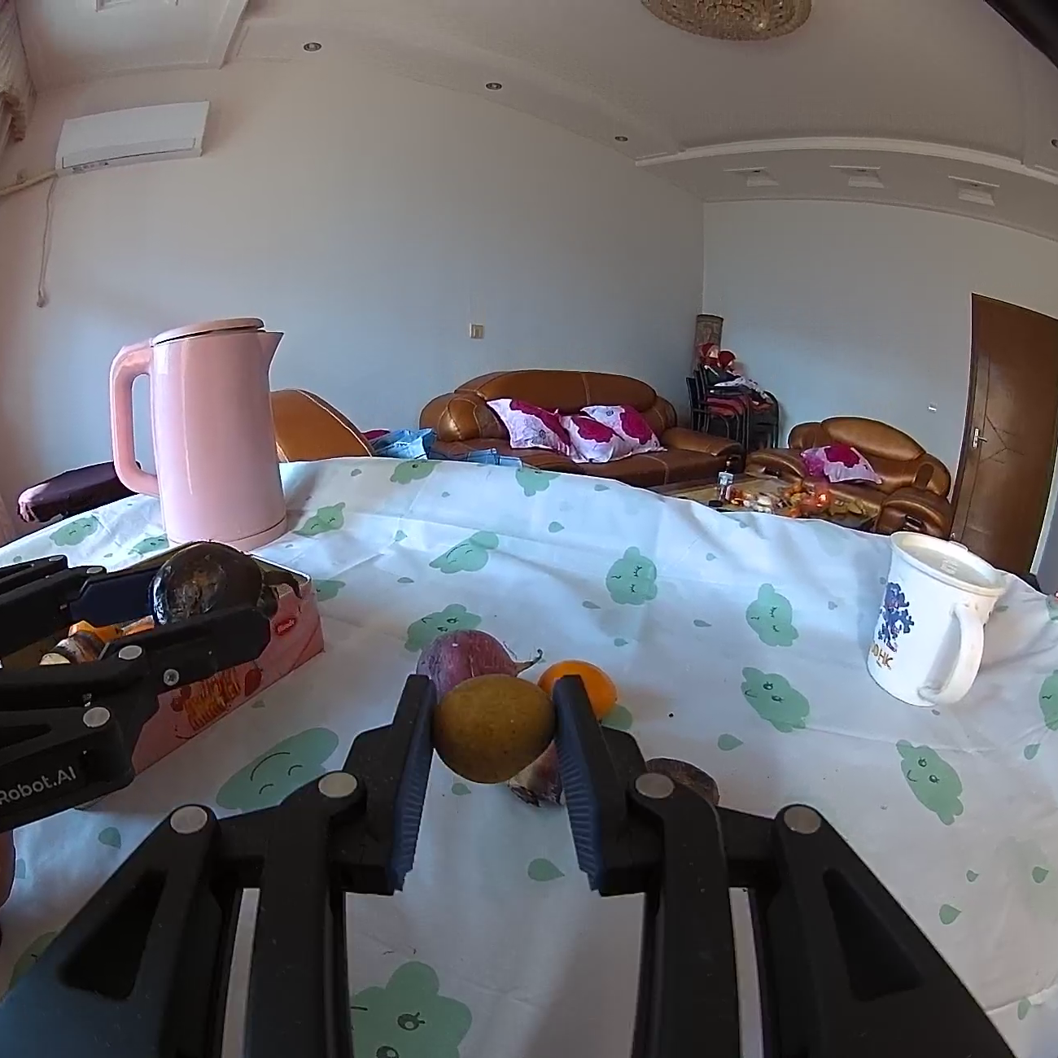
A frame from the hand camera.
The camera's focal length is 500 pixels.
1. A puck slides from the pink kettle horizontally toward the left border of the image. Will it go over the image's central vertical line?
no
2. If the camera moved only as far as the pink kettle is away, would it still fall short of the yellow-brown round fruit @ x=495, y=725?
no
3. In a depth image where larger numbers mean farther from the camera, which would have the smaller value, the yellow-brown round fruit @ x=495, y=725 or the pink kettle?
the yellow-brown round fruit
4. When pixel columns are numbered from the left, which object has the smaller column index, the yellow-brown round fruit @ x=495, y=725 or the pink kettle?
the pink kettle
